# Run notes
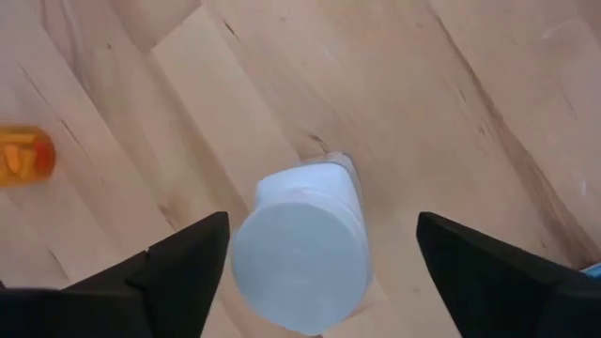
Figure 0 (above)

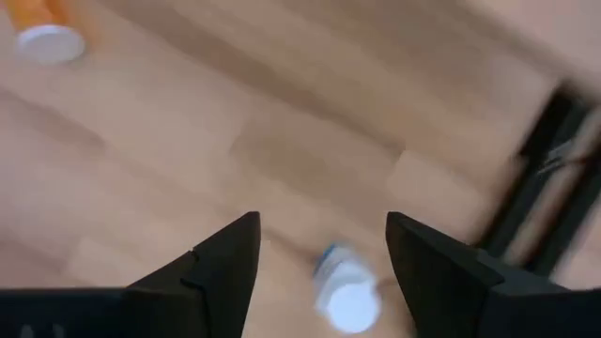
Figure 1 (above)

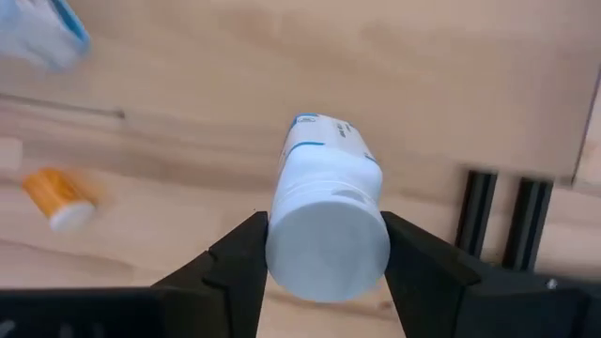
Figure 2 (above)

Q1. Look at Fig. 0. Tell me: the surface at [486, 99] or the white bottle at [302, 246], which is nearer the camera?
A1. white bottle at [302, 246]

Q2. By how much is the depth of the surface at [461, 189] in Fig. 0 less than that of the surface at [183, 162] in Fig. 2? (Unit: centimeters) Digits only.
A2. 21.3

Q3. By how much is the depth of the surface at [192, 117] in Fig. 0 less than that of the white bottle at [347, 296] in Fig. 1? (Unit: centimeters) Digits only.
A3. 5.1

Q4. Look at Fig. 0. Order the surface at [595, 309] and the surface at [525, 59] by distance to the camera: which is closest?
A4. surface at [595, 309]

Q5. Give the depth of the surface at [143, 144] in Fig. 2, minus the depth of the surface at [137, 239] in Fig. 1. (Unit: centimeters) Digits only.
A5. 6.9

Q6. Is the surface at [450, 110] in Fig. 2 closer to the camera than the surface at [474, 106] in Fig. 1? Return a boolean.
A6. true

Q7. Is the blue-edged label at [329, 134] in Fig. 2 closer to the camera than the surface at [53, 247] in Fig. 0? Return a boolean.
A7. true

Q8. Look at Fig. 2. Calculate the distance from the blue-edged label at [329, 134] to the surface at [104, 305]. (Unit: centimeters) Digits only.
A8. 10.2

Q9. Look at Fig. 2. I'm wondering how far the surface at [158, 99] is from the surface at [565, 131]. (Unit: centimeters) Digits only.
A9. 26.4

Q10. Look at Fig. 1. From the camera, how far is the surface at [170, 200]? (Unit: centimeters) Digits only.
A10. 29.8

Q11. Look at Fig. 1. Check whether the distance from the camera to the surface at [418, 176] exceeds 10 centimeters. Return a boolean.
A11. true

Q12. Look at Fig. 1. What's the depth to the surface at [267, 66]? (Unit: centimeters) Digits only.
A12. 29.5

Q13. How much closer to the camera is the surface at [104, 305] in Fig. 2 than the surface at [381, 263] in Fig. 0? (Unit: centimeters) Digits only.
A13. 13.0

